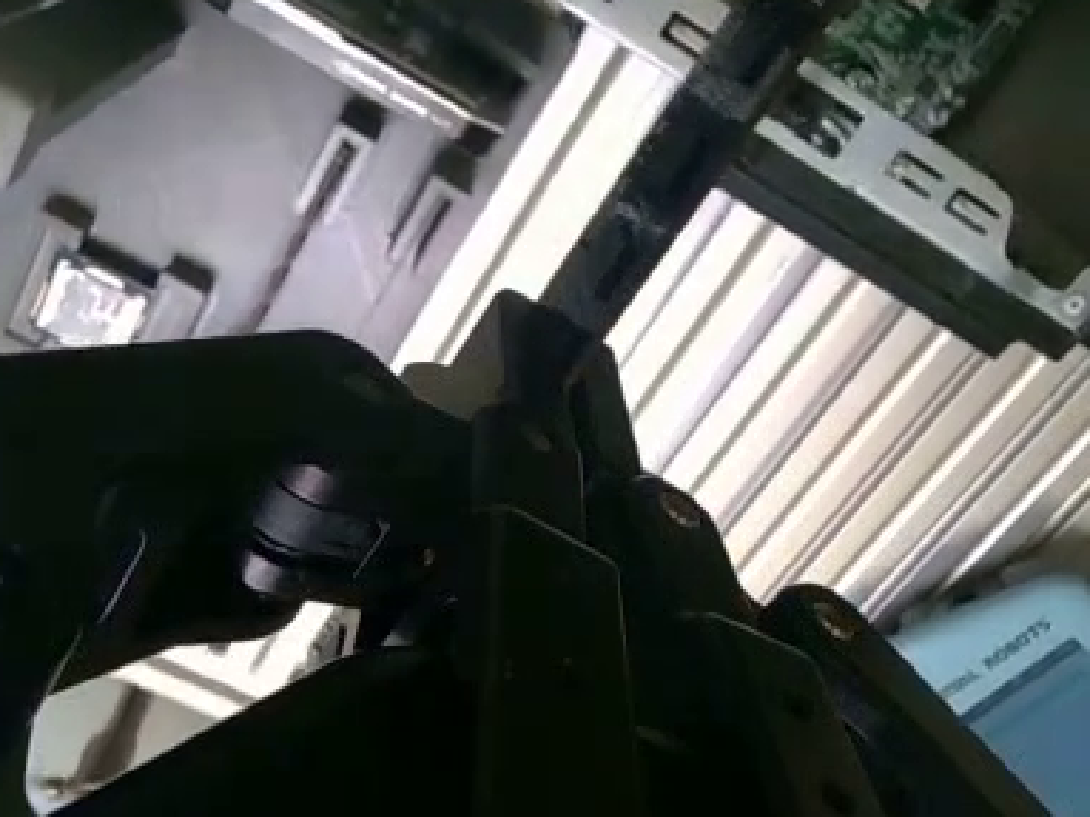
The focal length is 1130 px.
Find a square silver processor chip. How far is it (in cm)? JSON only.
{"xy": [89, 306], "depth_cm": 40.6}
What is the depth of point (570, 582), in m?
0.092
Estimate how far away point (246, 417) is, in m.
0.100
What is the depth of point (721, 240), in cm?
41.1
